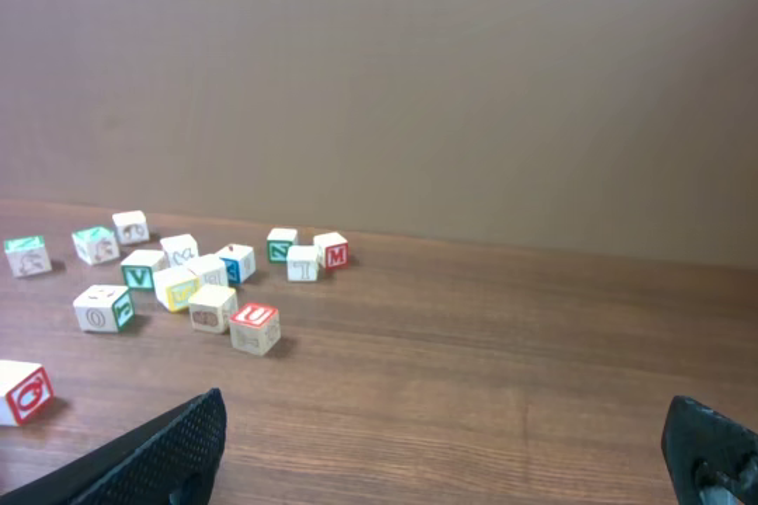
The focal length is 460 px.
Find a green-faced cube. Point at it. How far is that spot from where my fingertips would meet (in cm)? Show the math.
Where the fingertips would meet: pixel (443, 418), depth ~ 9.5 cm
Green-faced cube: pixel (145, 261), depth ~ 45.3 cm
Ahead = object depth - fingertip depth = 45.3 - 9.5 = 35.8 cm
Right of the fingertips ~ -30.0 cm
Down from the fingertips ~ -2.5 cm
Distance = sqrt(ahead**2 + right**2 + down**2) = sqrt(35.8**2 + (-30.0)**2 + (-2.5)**2) = 46.8 cm
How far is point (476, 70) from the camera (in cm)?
54.2
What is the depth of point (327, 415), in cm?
33.4
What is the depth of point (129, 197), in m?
0.632
